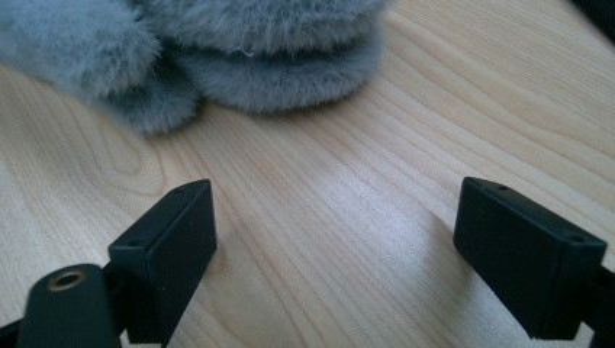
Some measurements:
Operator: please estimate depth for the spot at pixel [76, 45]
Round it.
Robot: Depth: 9 centimetres.
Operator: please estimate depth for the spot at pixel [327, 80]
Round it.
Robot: Depth: 12 centimetres.
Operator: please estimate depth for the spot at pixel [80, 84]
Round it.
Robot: Depth: 9 centimetres.
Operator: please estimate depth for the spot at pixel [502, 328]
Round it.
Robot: Depth: 9 centimetres.
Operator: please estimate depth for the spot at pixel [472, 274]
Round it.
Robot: Depth: 10 centimetres.
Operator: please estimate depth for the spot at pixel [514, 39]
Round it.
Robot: Depth: 15 centimetres.
